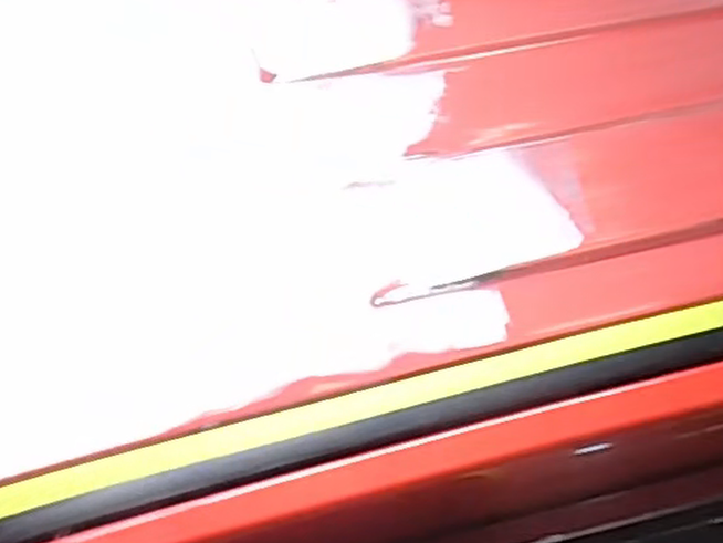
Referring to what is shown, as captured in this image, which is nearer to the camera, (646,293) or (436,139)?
(646,293)

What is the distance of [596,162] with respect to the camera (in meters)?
0.58

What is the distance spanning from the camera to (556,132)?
0.60 m

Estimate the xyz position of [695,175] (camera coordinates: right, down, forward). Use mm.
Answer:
(237, -68, 571)

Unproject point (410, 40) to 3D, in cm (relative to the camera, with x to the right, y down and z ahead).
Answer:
(4.2, -19.5, 68.7)

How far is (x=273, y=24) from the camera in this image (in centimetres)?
69.8

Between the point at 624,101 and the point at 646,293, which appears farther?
the point at 624,101

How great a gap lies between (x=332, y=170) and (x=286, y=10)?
0.625ft

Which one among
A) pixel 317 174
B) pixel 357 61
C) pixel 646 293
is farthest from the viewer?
pixel 357 61

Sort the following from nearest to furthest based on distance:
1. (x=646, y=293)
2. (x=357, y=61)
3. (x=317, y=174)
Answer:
1. (x=646, y=293)
2. (x=317, y=174)
3. (x=357, y=61)

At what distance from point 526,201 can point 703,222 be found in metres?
0.12

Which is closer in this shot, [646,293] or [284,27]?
[646,293]

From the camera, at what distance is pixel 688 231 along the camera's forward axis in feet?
1.82

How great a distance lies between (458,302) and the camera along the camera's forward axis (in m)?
0.54

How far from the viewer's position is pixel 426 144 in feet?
2.01

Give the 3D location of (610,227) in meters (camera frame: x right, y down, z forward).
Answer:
(0.171, -0.030, 0.559)

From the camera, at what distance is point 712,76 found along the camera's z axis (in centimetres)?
64.1

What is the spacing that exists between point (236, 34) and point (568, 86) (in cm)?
27.9

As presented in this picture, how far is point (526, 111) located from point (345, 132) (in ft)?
0.46

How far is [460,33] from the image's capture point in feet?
2.27

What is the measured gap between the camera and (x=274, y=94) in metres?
0.65

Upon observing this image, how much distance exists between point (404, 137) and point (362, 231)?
89 millimetres

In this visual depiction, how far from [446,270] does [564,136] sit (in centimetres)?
14.4
